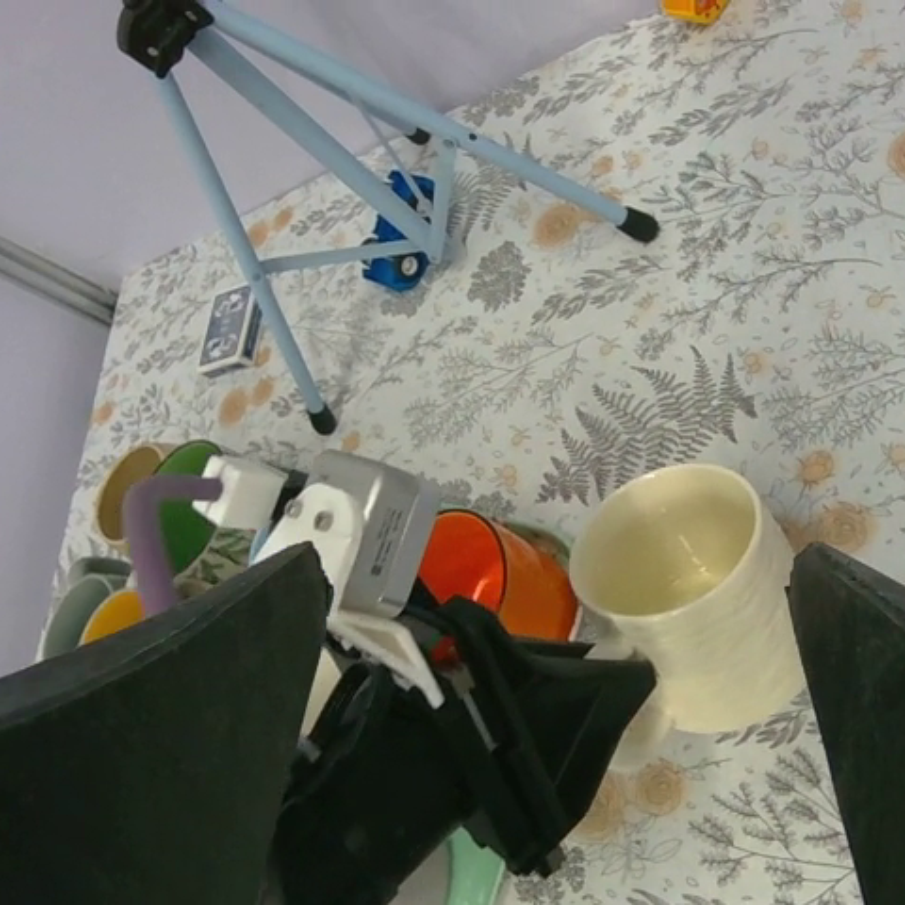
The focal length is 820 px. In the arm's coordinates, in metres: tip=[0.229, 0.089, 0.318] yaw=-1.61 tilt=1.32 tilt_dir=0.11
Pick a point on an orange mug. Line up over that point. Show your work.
Orange mug: pixel (483, 570)
Where the gripper would land: (886, 715)
Error right in the image ~ -0.224 m
Error up in the image ~ 0.098 m
Image right, in the arm's axes = (cos(yaw), sin(yaw)) = (cos(-1.61), sin(-1.61)) = (-0.039, -0.999)
Image up, in the arm's axes = (-sin(yaw), cos(yaw)) = (0.999, -0.039)
Move = error right * image right + error up * image up = -0.224 * (-0.039, -0.999) + 0.098 * (0.999, -0.039) = (0.107, 0.220) m
Goal = tip + move = (0.229, 0.089) + (0.107, 0.220) = (0.336, 0.309) m
Distance to move = sqrt(0.107**2 + 0.220**2) = 0.245 m
Lined up before moving (within 0.02 m)? 0.245 >= 0.02, so no
